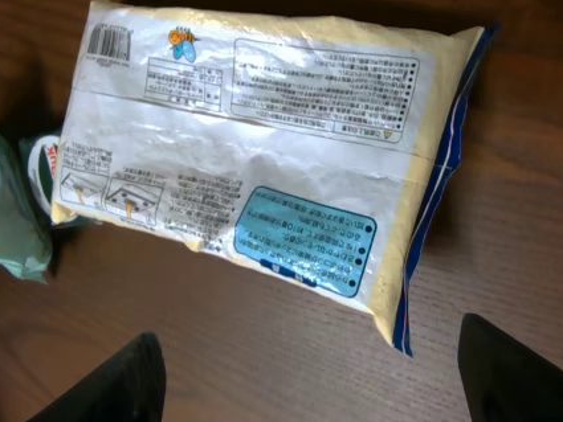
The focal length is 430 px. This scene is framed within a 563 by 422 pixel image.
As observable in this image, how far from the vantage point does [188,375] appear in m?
0.293

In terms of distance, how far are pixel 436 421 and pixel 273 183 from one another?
15.1 cm

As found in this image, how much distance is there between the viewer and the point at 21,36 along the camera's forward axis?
30.4 centimetres

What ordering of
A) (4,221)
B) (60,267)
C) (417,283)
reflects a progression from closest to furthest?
(417,283), (4,221), (60,267)

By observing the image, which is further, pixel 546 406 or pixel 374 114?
pixel 374 114

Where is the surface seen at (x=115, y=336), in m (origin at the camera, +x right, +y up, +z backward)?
(-0.120, -0.091, -0.318)

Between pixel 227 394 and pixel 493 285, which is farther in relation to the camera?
pixel 227 394

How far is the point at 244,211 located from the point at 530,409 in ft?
0.458

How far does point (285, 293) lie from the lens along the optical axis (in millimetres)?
246

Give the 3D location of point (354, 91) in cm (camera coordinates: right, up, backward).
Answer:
(2.9, 4.8, -17.0)

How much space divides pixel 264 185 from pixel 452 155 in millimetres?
78

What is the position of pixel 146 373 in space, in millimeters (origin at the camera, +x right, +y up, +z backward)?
(-27, -33, -88)

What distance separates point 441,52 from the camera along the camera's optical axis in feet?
0.509

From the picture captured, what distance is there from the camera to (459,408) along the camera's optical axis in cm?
21.3

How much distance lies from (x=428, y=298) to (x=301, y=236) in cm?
7.9

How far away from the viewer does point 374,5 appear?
19.5cm

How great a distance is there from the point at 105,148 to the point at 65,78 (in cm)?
11.0

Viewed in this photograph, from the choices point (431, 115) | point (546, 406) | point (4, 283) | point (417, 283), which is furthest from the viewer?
point (4, 283)

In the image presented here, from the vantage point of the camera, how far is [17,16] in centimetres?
30.2

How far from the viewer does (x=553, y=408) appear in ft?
0.196

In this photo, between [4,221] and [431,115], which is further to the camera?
[4,221]

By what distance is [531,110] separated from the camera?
17.4 cm

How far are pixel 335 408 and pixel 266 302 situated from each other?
0.235 feet
